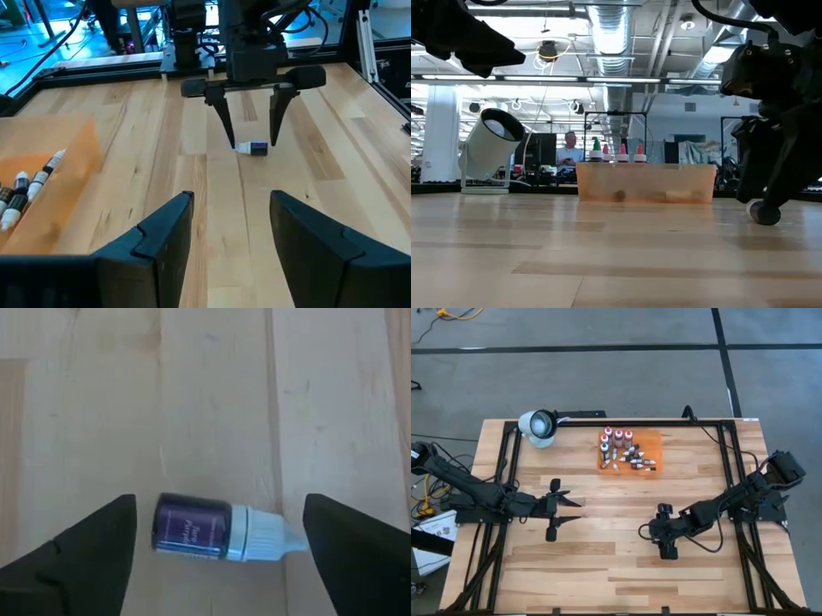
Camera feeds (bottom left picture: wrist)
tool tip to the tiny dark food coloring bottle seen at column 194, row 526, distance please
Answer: That's about 0.4 inches.
